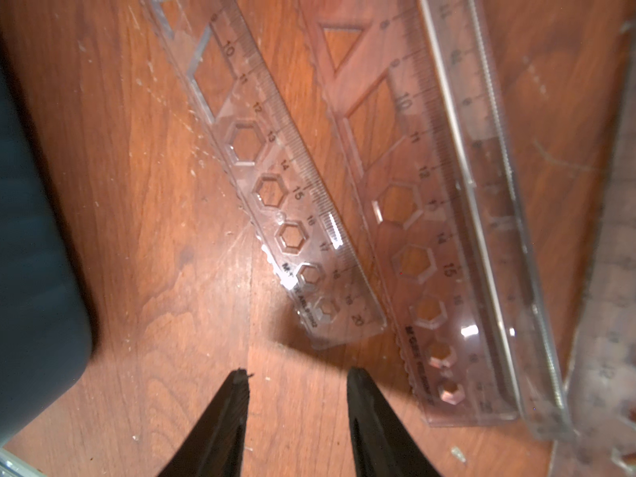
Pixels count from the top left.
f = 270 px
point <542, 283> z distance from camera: 8.0 cm
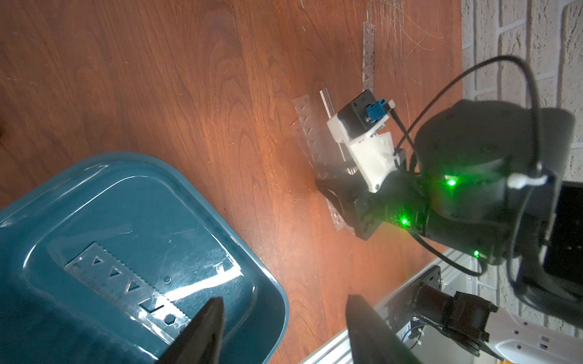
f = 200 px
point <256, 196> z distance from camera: 27.5 cm
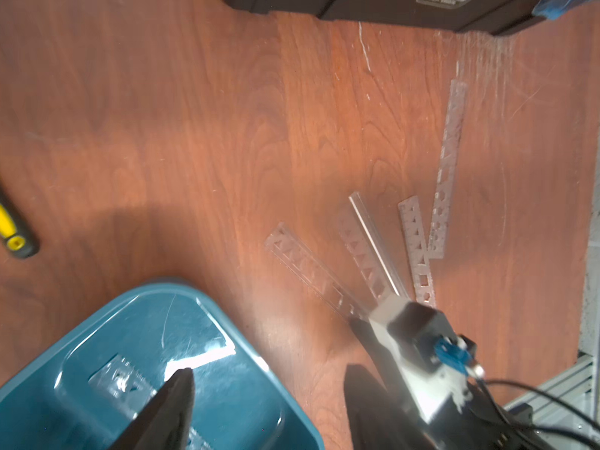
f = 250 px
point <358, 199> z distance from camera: 30.1 cm
